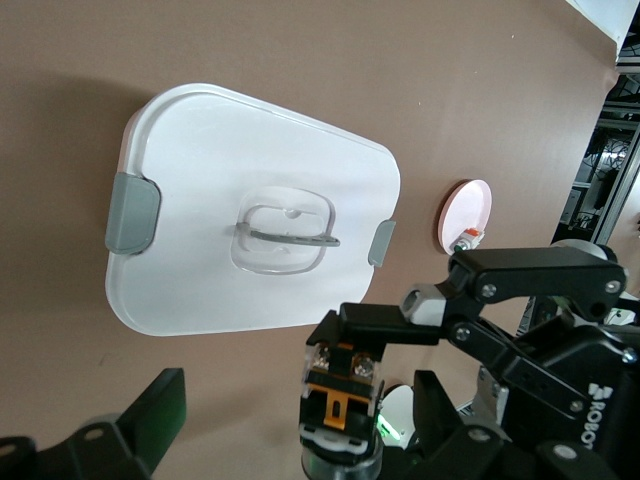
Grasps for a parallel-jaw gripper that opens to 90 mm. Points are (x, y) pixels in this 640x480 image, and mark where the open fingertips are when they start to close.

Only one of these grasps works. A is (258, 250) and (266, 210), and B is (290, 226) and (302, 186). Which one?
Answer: A

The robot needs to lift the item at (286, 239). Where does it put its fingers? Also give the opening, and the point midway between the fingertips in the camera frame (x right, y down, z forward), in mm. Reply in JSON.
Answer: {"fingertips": [[286, 244], [292, 221]], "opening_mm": 26, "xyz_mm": [-35, -12, 406]}

